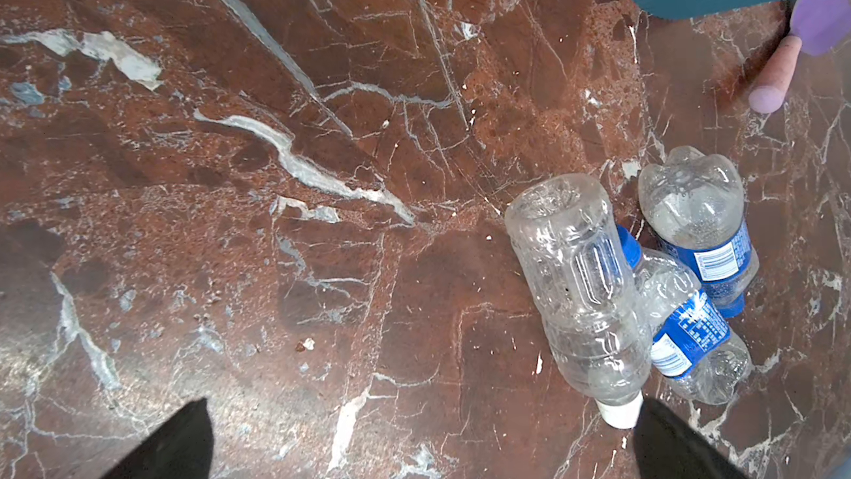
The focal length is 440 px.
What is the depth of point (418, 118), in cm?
26.1
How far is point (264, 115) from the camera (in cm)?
22.2
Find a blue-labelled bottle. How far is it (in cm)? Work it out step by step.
Position in the image: (692, 198)
Edge pixels: (667, 154), (746, 286)
Size in the image = √((746 − 667)² + (286 − 154)²) = 154 px
True size ≈ 11.0 cm
Depth = focal length × true size ÷ size in the image = 440 × 11.0 ÷ 154 = 31.4 cm
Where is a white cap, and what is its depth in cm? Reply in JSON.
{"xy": [618, 413], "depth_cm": 29.1}
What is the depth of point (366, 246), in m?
0.249
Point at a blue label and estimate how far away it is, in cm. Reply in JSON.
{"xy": [692, 334], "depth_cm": 31.6}
